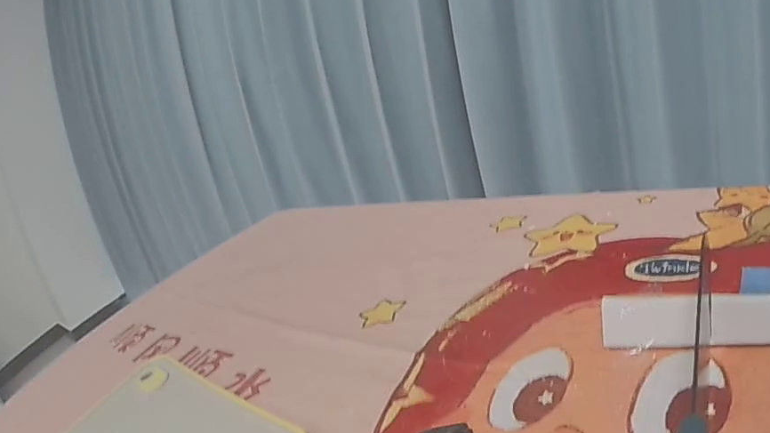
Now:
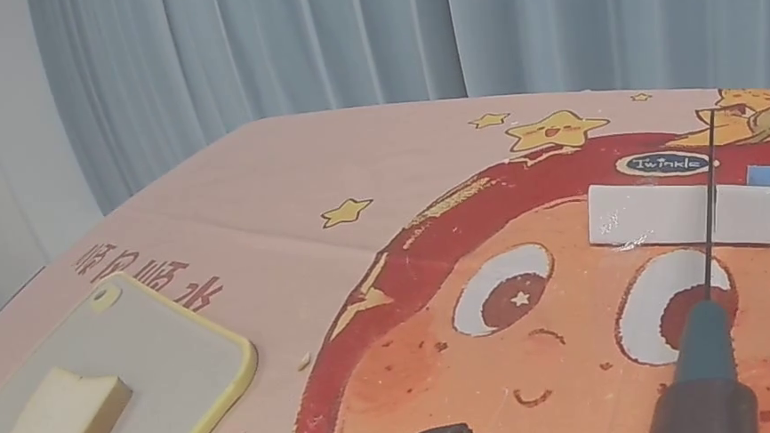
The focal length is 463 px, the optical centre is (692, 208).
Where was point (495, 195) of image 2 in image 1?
[518, 299]
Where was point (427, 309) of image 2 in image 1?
[464, 406]
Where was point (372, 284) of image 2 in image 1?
[414, 383]
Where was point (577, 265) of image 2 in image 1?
[593, 367]
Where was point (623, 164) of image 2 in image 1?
[631, 269]
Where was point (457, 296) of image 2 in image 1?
[490, 395]
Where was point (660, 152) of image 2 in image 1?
[664, 256]
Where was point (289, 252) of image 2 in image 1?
[332, 349]
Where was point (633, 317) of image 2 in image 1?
[642, 414]
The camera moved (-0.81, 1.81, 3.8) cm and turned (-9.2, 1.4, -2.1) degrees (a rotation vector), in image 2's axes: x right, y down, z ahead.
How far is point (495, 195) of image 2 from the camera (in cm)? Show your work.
Same point in image 1: (518, 299)
Lens distortion: too large to triangulate
Depth by eye ≈ 27.6 cm
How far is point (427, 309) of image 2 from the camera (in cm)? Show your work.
Same point in image 1: (464, 406)
Lens distortion: too large to triangulate
Depth by eye ≈ 18.9 cm
